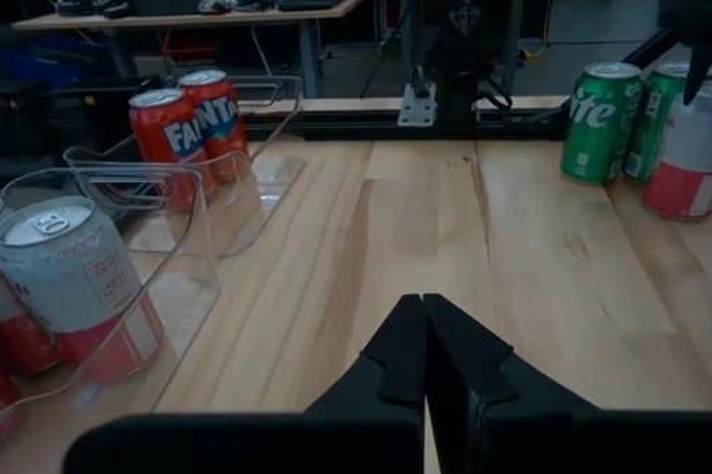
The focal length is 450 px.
If the red can at pixel x=209, y=89 were nudged toward the picture's centre line, which way would it travel, right or left?
Answer: Right.
After a pan to centre the red can at pixel x=209, y=89 that goes twice as far as needed, on which side of centre does the red can at pixel x=209, y=89 end up, right or left?
Answer: Right.
Sweeping the white can at pixel x=63, y=256 away from the green can at pixel x=608, y=86 means moving it which way in the image, right or left?
Answer: Left.
Does the green can at pixel x=608, y=86 come before or after the image centre in a left-to-right scan?
Answer: After.
